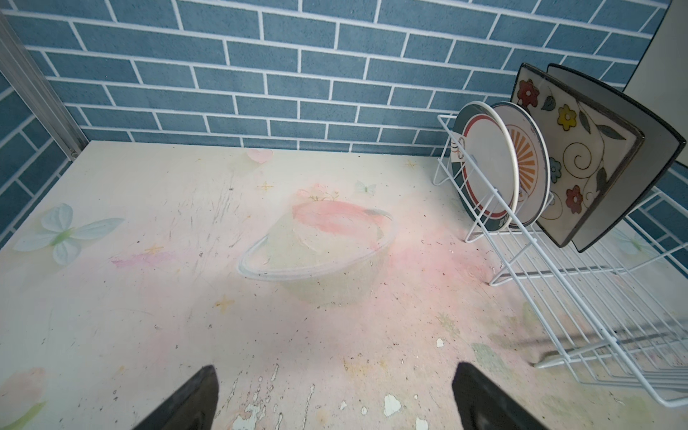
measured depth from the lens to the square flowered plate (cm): 33.2
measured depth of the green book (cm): Not found
